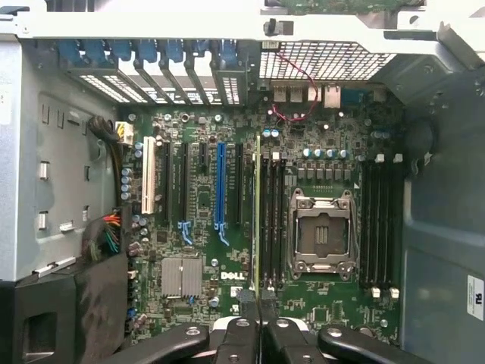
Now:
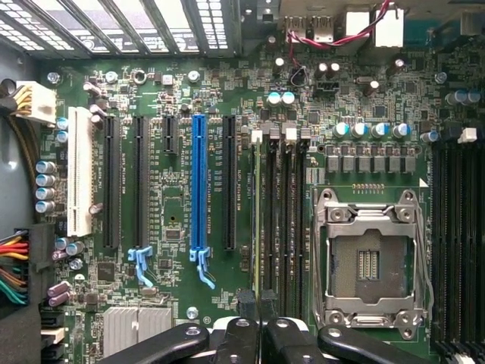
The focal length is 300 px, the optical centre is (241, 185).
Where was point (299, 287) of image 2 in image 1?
[279, 247]
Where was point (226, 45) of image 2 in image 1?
[238, 102]
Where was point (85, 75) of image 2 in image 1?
[151, 116]
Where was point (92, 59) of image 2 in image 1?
[156, 106]
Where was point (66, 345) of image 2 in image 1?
[136, 281]
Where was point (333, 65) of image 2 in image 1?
[302, 115]
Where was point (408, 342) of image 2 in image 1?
[345, 282]
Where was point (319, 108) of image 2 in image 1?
[293, 139]
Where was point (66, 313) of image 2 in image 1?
[136, 262]
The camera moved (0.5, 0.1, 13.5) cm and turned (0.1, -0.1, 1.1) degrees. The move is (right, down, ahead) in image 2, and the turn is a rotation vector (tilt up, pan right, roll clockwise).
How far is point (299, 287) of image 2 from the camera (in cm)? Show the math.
Match in image 1: (279, 247)
Lens distortion: small
With the camera's turn undone = (279, 247) rotated by (-0.1, 0.1, -1.1) degrees = (281, 247)
Parallax in y = 247 − 287 = -40 px
Pixels from centre = 247 − 185 = 62 px
Depth = (focal length × move down − pixels from centre × move ahead) ÷ parallax = (300 × 0.1 − 62 × 13.5) ÷ (-40) = (30 − 837) ÷ (-40) = -807 ÷ (-40) = 20.2 cm
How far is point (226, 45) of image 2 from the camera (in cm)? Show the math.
Match in image 1: (238, 102)
Lens distortion: small
With the camera's turn undone = (238, 102) rotated by (-0.1, 0.1, -1.1) degrees = (237, 103)
Parallax in y = 103 − 45 = 58 px
Pixels from centre = 103 − 185 = -82 px
Depth = (focal length × move down − pixels from centre × move ahead) ÷ parallax = (300 × 0.1 − (-82) × 13.5) ÷ 58 = (30 − (-1107)) ÷ 58 = 1137 ÷ 58 = 19.6 cm
